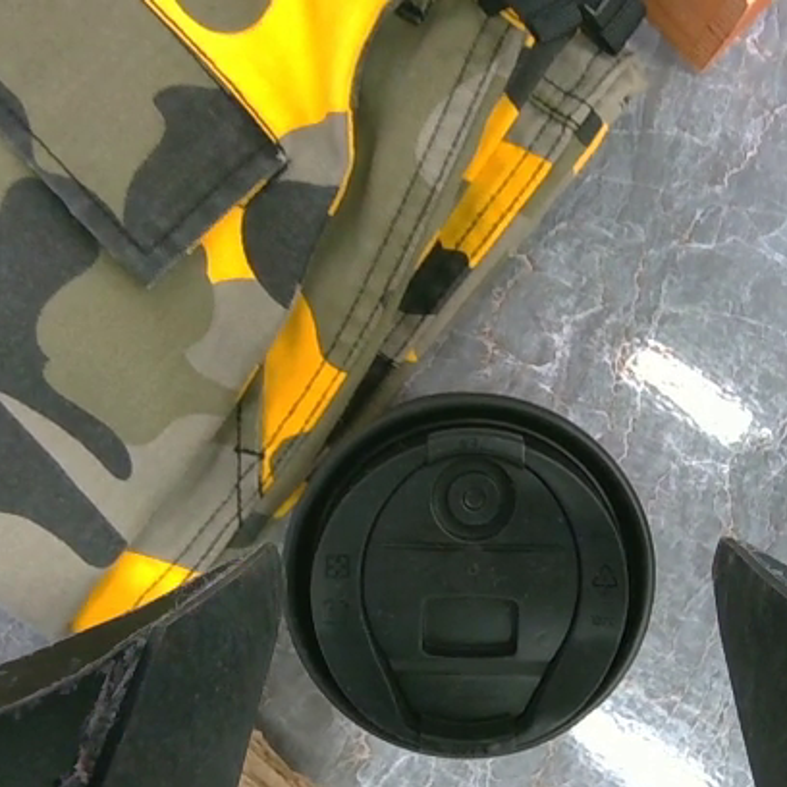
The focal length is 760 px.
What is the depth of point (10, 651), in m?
0.266
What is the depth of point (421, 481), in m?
0.166
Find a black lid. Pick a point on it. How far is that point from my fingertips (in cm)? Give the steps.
Where the fingertips would meet: pixel (496, 560), depth ≈ 14.9 cm
Black lid: pixel (469, 573), depth ≈ 16.8 cm
Forward = object depth - fingertip depth = 16.8 - 14.9 = 1.9 cm
Right of the fingertips ≈ -0.6 cm
Down from the fingertips ≈ 0.5 cm
Straight-line distance = sqrt(forward^2 + right^2 + down^2) = sqrt(1.9^2 + (-0.6)^2 + 0.5^2) = 2.1 cm
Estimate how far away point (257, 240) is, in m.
0.222
